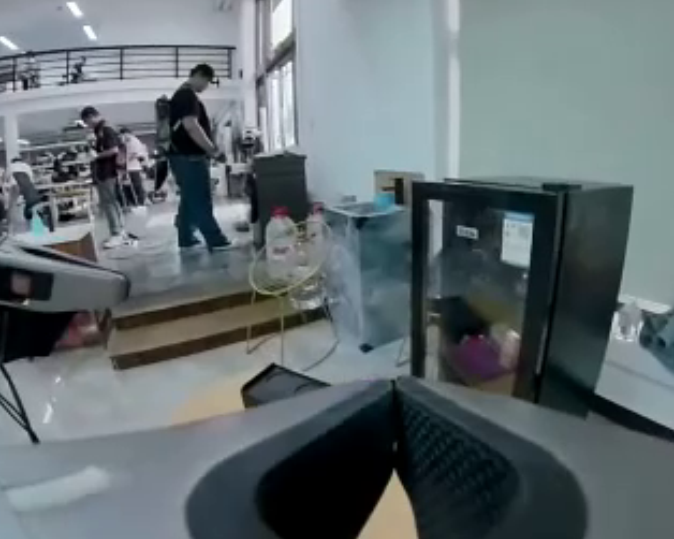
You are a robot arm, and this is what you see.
Prompt: what's the real distance the spot at (655, 183) to the spot at (262, 175)
Roughly is fine.
Response: 2.8 m

Prompt: Note to self: check how much farther the spot at (262, 175) is from the camera than the spot at (655, 183). Roughly is fine.
Response: 1.9 m

Prompt: Find the distance between the spot at (112, 175) and the camera. Roughly is fine.
Response: 3.3 m

